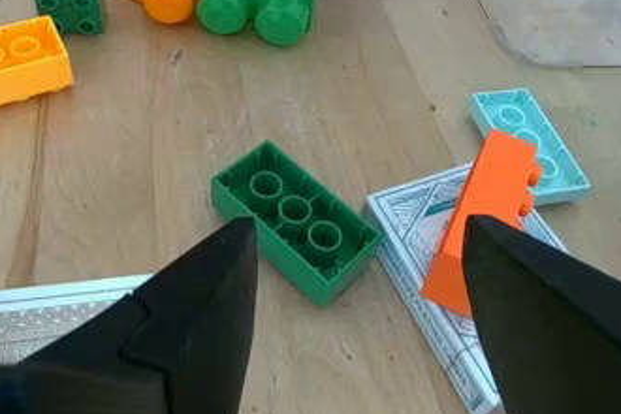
<question>If you ran np.flipud on the photo, which side would the orange brick at 493,179 appear on, right or left?</question>
<answer>right</answer>
<question>Would light from a torch held at the orange brick at 493,179 have to travel right or left across the picture to reach the green brick at 296,224?</question>
<answer>left</answer>
